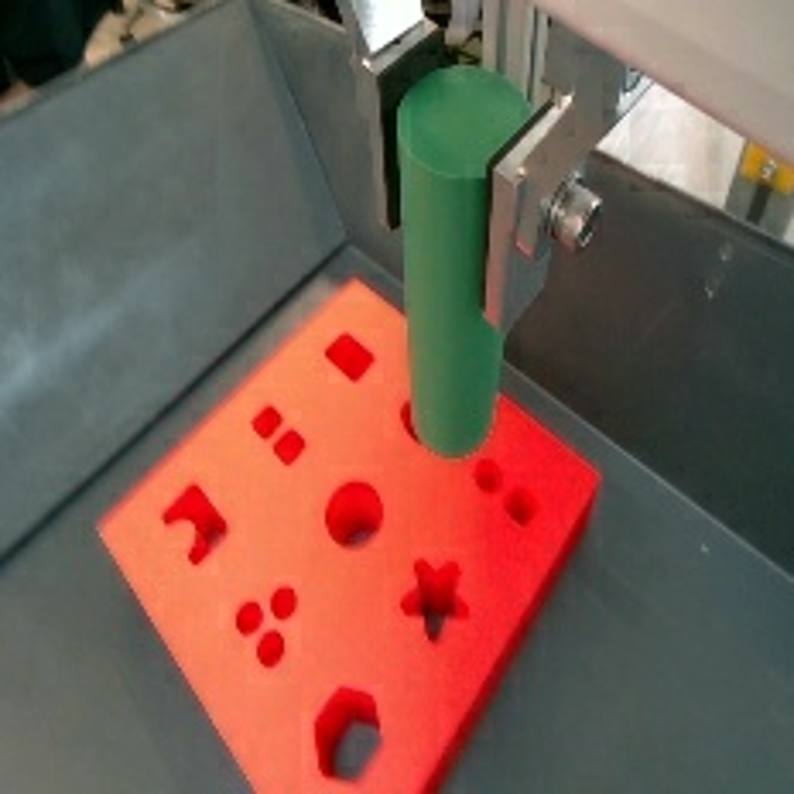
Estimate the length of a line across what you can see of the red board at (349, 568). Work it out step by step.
Actual size ≈ 23.2 cm
Edge pixels: (189, 437), (491, 684)
Apparent size = √((491 − 189)² + (684 − 437)²) = 390 px
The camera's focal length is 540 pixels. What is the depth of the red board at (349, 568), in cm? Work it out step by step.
Depth = focal length × actual size ÷ apparent size = 540 × 23.2 ÷ 390 = 32.1 cm
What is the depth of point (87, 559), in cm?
37.6
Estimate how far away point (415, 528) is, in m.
0.326
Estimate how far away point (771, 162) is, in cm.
33.6
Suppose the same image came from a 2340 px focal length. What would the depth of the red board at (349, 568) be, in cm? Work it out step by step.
Depth = focal length × actual size ÷ apparent size = 2340 × 23.2 ÷ 390 = 139.2 cm
